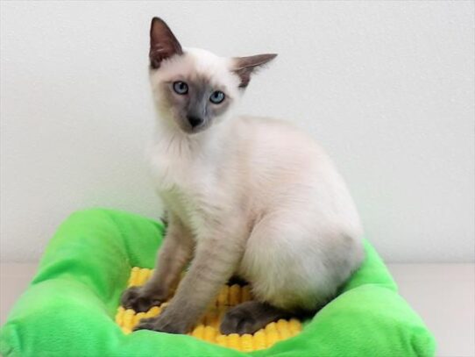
distance from camera to the siamese kitten at (237, 199): 840 mm
